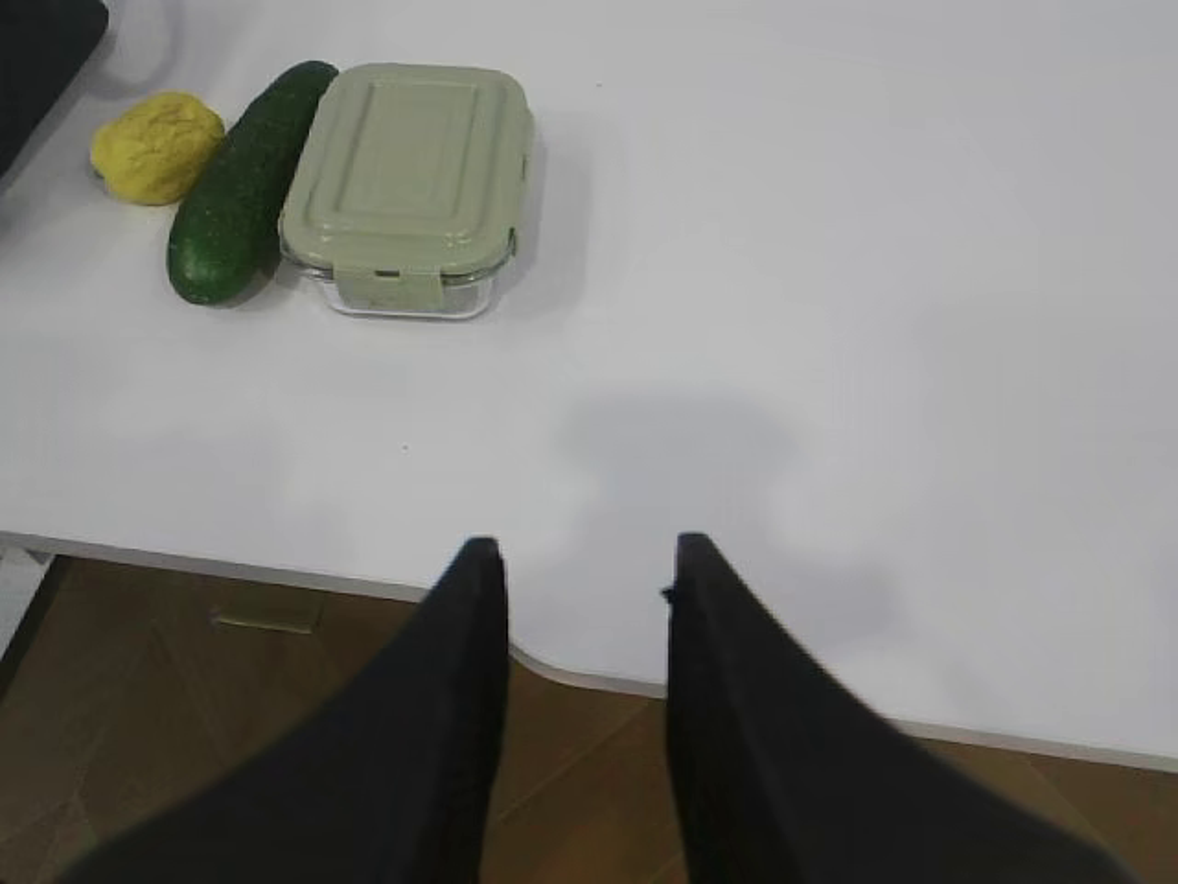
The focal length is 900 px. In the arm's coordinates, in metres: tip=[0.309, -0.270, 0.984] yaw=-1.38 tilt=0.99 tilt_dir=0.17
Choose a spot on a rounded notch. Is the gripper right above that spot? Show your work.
Rounded notch: pixel (554, 669)
Going straight down, the gripper lands at: (560, 840)
Gap right in the picture ≈ -0.002 m
Gap up in the picture ≈ 0.062 m
Picture right, in the arm's axes = (cos(yaw), sin(yaw)) = (cos(-1.38), sin(-1.38)) = (0.190, -0.982)
Picture up, in the arm's axes = (-sin(yaw), cos(yaw)) = (0.982, 0.190)
Move = gap right × picture right + gap up × picture up = -0.002 × (0.190, -0.982) + 0.062 × (0.982, 0.190) = (0.061, 0.014) m
New position = tip + move = (0.309, -0.270) + (0.061, 0.014) = (0.370, -0.256) m
Distance to move = √(0.061² + 0.014²) = 0.063 m
Lined up (within 0.02 m)? 0.063 ≥ 0.02, so no
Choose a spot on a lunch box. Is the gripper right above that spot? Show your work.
Lunch box: pixel (409, 185)
Going straight down, the gripper lands at: (560, 840)
Gap right in the picture ≈ -0.071 m
Gap up in the picture ≈ 0.272 m
Picture right, in the arm's axes = (cos(yaw), sin(yaw)) = (cos(-1.38), sin(-1.38)) = (0.190, -0.982)
Picture up, in the arm's axes = (-sin(yaw), cos(yaw)) = (0.982, 0.190)
Move = gap right × picture right + gap up × picture up = -0.071 × (0.190, -0.982) + 0.272 × (0.982, 0.190) = (0.254, 0.121) m
New position = tip + move = (0.309, -0.270) + (0.254, 0.121) = (0.563, -0.149) m
Distance to move = √(0.254² + 0.121²) = 0.281 m
Lined up (within 0.02 m)? 0.281 ≥ 0.02, so no
